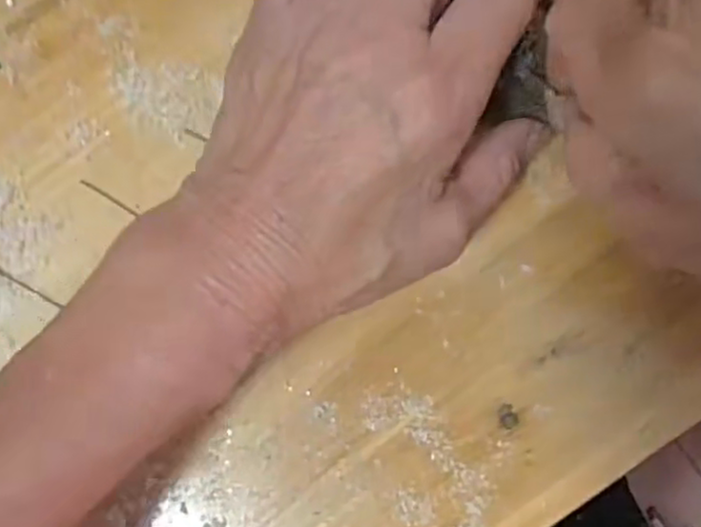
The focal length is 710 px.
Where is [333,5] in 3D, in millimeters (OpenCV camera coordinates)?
(-5, -71, 204)

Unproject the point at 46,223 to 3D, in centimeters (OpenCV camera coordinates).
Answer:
(-11.4, -1.4, 26.8)

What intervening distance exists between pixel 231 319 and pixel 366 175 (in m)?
0.054

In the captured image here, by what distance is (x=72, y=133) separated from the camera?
27.0 cm

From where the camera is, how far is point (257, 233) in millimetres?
198

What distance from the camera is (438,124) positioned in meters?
0.192

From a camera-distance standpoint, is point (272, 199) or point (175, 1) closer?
point (272, 199)

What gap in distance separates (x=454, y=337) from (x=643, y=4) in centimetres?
12.4

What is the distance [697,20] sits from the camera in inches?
6.67

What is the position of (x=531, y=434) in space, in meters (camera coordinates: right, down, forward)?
(0.066, 0.063, 0.256)

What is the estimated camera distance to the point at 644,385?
0.255 metres

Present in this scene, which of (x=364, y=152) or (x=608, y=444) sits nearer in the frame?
(x=364, y=152)

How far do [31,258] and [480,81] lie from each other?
0.175 metres

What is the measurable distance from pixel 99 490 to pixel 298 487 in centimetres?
8.8

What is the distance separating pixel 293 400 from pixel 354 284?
0.072m

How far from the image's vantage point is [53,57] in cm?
27.2

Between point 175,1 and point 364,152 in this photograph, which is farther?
point 175,1

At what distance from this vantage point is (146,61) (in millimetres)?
272

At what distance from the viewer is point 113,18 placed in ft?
0.897

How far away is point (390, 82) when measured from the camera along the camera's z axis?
19.3 centimetres

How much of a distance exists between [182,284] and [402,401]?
100 mm
